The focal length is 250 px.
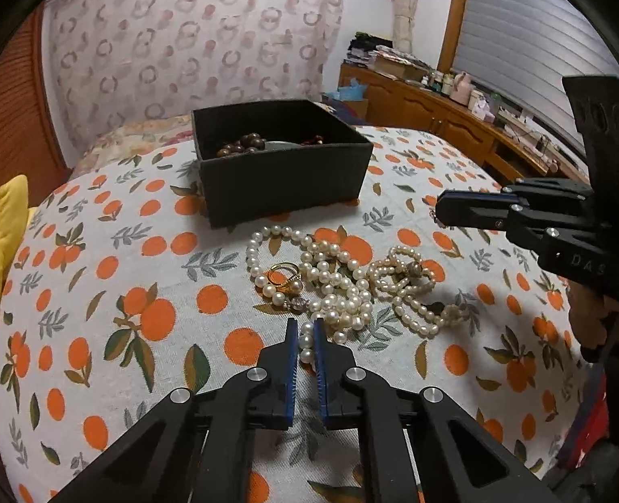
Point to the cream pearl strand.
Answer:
(411, 288)

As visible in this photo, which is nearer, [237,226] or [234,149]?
[237,226]

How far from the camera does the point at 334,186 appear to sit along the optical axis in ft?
0.63

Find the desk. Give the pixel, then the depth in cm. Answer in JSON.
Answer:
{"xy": [104, 312], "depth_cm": 11.6}

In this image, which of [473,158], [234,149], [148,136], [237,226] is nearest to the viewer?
[237,226]

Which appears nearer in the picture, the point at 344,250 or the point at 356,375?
the point at 356,375

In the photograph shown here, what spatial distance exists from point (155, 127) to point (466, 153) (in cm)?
167.1

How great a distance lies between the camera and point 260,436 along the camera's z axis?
9.1 cm

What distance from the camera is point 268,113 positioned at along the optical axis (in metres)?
0.24

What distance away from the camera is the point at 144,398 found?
91 mm

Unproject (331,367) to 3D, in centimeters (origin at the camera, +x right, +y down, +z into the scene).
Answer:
(0.8, 4.2, 8.3)

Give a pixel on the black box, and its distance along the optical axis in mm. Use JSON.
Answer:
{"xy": [282, 179], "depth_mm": 166}

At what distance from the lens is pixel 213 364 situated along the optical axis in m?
0.11

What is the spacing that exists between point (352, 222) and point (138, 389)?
18.8 cm

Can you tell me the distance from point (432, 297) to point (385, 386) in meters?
0.11

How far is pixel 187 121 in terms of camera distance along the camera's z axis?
40.76 inches

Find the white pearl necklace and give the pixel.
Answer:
(327, 280)

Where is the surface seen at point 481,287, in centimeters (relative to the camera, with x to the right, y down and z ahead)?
(14.3, 2.8, 17.0)

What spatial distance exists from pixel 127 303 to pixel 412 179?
11.65 inches

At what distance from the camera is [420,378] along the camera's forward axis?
0.388 ft

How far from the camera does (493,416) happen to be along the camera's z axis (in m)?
0.10
